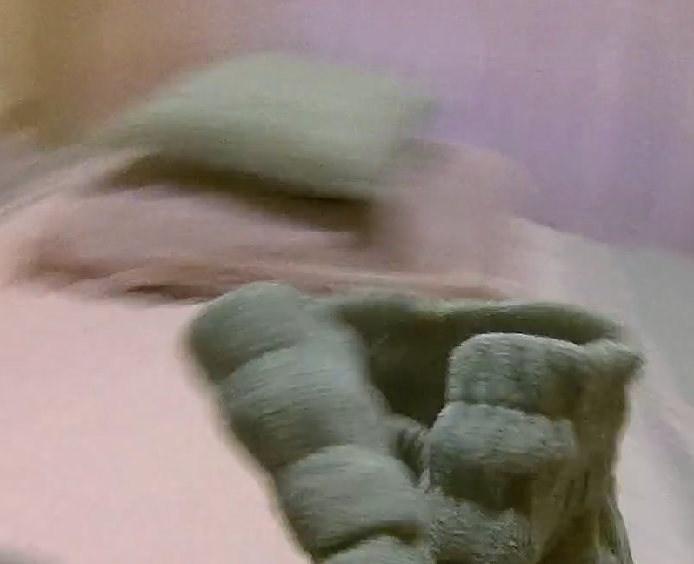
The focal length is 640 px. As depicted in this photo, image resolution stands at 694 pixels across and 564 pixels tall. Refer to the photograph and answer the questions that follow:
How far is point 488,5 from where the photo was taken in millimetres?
1525

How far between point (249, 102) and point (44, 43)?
4.243 feet

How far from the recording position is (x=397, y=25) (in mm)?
1579

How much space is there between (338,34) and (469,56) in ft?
1.114

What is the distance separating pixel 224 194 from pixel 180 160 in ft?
0.305

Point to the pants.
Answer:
(436, 471)

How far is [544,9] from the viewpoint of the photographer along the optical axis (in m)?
1.497

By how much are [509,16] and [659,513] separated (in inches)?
55.29

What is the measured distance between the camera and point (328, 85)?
98.1 centimetres

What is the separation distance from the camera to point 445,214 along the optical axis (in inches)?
36.52

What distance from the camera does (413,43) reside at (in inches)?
62.41

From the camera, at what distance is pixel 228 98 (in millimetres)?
950

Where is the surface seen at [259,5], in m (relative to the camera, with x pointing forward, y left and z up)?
(1.640, 0.251, 0.763)

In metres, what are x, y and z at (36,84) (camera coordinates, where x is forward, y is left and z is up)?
(1.848, 1.000, 0.677)

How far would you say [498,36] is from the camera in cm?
154.2
